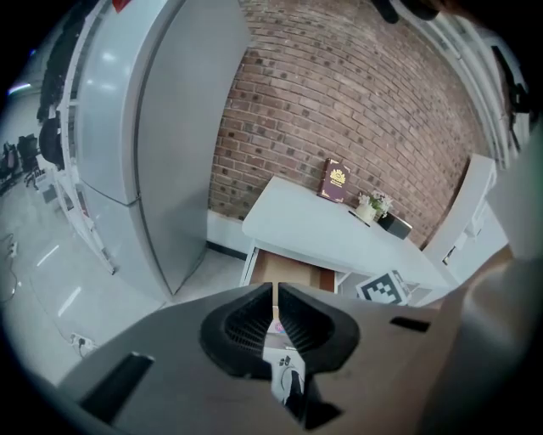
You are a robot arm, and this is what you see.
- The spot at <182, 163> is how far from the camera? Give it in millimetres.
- approximately 441 millimeters
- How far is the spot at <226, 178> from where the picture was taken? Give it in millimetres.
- approximately 806 millimeters
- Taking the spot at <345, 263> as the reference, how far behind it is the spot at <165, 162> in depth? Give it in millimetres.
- approximately 81 millimeters
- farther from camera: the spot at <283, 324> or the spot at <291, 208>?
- the spot at <291, 208>
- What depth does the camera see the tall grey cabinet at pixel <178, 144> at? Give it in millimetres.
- approximately 374 millimeters
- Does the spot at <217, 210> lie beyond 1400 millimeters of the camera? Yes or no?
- no
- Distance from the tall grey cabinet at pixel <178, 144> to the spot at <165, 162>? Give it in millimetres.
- approximately 86 millimeters
